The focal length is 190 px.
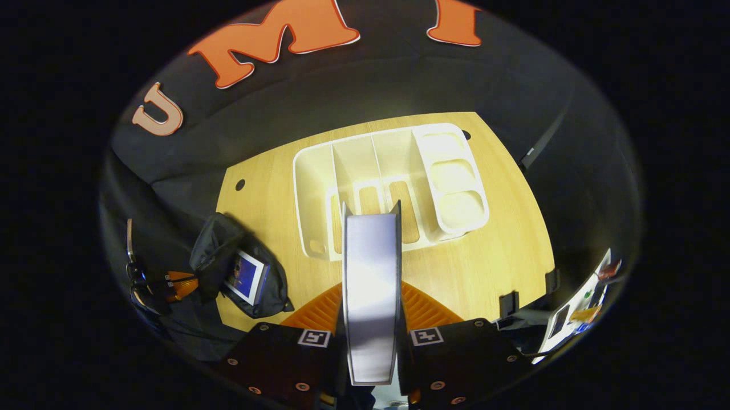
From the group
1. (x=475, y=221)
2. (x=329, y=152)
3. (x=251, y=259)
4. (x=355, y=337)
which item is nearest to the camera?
(x=355, y=337)

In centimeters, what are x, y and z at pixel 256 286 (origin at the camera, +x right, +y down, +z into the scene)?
(-29.2, 23.3, 38.5)

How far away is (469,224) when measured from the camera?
25.5cm

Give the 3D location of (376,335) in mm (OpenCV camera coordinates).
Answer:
(7, 98, 98)

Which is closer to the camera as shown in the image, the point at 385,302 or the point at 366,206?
the point at 385,302

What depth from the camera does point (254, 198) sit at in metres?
0.557

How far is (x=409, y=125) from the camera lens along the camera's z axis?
521mm

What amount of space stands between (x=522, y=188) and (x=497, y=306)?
375 mm

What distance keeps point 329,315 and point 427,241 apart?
340 millimetres

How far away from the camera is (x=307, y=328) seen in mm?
77

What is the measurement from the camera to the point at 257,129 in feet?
1.563

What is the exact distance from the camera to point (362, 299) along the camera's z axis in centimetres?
10.9

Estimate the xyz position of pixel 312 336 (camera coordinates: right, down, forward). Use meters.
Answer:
(-0.026, 0.068, 0.064)

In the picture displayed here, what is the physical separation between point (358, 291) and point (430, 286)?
317mm

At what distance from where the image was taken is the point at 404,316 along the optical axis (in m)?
0.091

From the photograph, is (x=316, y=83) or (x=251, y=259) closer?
(x=316, y=83)

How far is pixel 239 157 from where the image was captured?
0.597 metres

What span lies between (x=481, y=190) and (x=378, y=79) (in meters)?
0.397

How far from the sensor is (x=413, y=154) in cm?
34.7

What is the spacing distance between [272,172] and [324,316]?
623mm

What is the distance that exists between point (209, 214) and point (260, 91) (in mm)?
586

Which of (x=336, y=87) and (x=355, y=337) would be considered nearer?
(x=355, y=337)

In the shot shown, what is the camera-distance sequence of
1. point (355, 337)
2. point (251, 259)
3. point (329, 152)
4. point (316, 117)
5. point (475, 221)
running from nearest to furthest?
point (355, 337) < point (475, 221) < point (329, 152) < point (251, 259) < point (316, 117)
